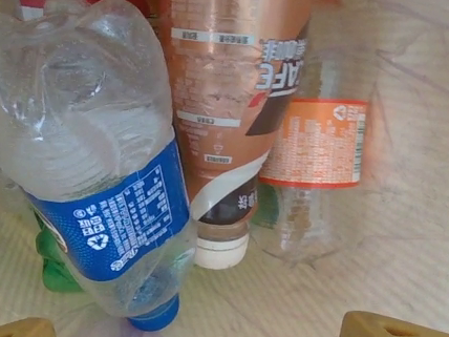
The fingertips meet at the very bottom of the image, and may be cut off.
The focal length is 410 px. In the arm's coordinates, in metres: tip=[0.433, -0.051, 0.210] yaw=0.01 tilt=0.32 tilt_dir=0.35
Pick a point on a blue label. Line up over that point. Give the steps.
Blue label: pixel (118, 227)
Where the gripper would land: (147, 230)
Error right in the picture ≈ -0.011 m
Error up in the picture ≈ 0.004 m
Picture right, in the arm's axes = (cos(yaw), sin(yaw)) = (cos(0.01), sin(0.01)) = (1.000, 0.010)
Picture up, in the arm's axes = (-sin(yaw), cos(yaw)) = (-0.010, 1.000)
Move = error right * picture right + error up * picture up = -0.011 * (1.000, 0.010) + 0.004 * (-0.010, 1.000) = (-0.011, 0.004) m
Goal = tip + move = (0.433, -0.051) + (-0.011, 0.004) = (0.422, -0.047) m
Distance to move = sqrt((-0.011)^2 + 0.004^2) = 0.012 m
Lined up to begin with (within 0.02 m)? 0.012 < 0.02, so yes
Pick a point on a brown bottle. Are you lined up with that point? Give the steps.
Brown bottle: pixel (220, 92)
Where the gripper would land: (147, 230)
Error right in the picture ≈ 0.031 m
Error up in the picture ≈ 0.045 m
Picture right, in the arm's axes = (cos(yaw), sin(yaw)) = (cos(0.01), sin(0.01)) = (1.000, 0.010)
Picture up, in the arm's axes = (-sin(yaw), cos(yaw)) = (-0.010, 1.000)
Move = error right * picture right + error up * picture up = 0.031 * (1.000, 0.010) + 0.045 * (-0.010, 1.000) = (0.031, 0.045) m
Goal = tip + move = (0.433, -0.051) + (0.031, 0.045) = (0.464, -0.006) m
Distance to move = sqrt(0.031^2 + 0.045^2) = 0.055 m
Lined up (within 0.02 m)? 0.055 >= 0.02, so no
